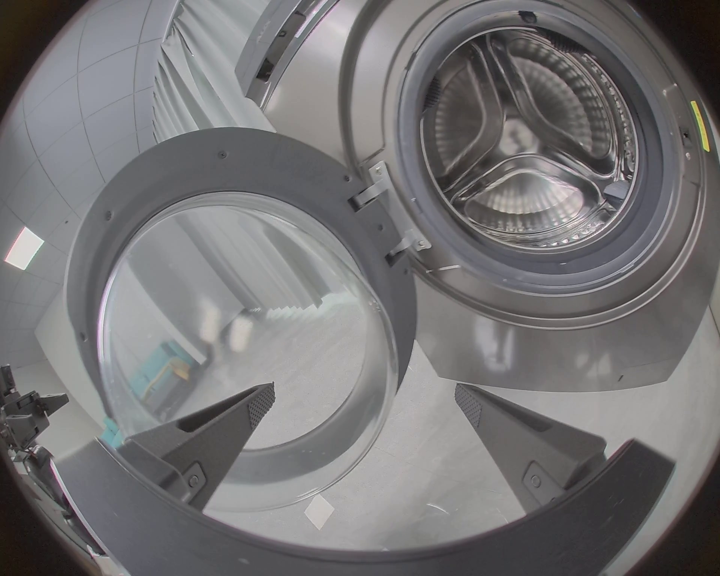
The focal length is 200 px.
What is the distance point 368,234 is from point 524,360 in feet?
1.151

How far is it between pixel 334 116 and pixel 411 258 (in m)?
0.228

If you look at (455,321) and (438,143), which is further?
(438,143)

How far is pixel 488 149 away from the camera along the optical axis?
0.328 meters

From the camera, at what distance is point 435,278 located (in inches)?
11.65

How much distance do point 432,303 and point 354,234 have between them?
0.191 m

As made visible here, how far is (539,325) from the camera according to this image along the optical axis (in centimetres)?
22.2

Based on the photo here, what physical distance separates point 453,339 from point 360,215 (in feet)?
0.960

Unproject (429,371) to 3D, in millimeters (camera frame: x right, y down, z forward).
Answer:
(215, 257, 556)

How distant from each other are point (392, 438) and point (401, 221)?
1.736 feet

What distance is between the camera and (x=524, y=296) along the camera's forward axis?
0.707 feet

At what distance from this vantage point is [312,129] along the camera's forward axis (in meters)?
0.221

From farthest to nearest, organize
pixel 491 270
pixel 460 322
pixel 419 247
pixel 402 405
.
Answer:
pixel 402 405
pixel 460 322
pixel 419 247
pixel 491 270

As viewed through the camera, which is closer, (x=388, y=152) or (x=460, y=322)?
(x=388, y=152)

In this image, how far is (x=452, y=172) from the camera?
418 millimetres

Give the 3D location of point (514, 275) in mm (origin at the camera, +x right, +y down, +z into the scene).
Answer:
(203, -17, 215)

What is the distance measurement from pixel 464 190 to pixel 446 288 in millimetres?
307

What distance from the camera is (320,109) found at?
0.194 meters

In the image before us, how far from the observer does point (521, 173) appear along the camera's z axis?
322 mm

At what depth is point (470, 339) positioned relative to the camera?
0.325 metres

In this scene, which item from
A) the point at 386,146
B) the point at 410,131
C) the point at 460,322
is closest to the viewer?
the point at 410,131

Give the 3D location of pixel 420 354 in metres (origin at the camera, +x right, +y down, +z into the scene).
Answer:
(0.206, 0.229, 0.629)

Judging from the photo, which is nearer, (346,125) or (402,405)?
(346,125)
